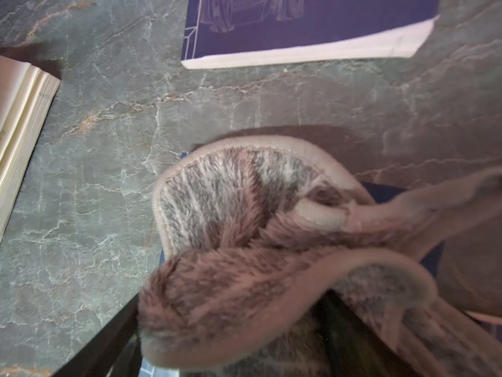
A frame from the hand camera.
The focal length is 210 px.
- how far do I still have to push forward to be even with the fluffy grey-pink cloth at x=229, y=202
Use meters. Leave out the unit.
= 0.035
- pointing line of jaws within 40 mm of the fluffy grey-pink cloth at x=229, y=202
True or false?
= true
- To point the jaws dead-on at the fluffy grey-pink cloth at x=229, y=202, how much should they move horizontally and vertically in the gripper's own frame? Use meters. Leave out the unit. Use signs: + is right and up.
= -0.003, 0.030
